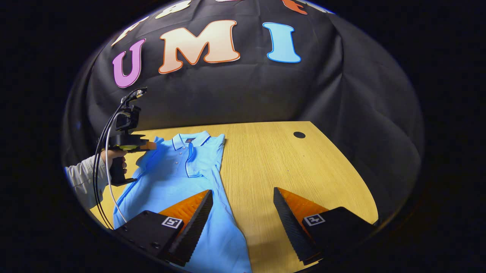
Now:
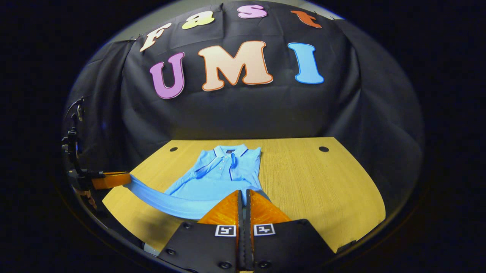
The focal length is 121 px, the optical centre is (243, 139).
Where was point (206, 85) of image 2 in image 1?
[163, 68]
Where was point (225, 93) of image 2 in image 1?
[184, 75]
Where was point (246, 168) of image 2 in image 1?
[205, 161]
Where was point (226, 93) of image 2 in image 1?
[184, 75]
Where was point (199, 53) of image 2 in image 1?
[161, 36]
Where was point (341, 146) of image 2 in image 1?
[319, 132]
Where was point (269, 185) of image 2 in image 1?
[233, 182]
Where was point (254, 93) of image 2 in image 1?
[217, 73]
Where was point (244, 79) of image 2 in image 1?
[206, 58]
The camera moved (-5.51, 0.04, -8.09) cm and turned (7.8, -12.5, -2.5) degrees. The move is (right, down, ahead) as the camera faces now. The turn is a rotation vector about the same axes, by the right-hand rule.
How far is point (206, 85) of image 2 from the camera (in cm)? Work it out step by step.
Same point in image 1: (163, 68)
Lens distortion: too large to triangulate
Estimated depth ≈ 54.7 cm
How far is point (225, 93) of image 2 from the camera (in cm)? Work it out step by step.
Same point in image 1: (184, 75)
Lens distortion: too large to triangulate
Estimated depth ≈ 56.9 cm
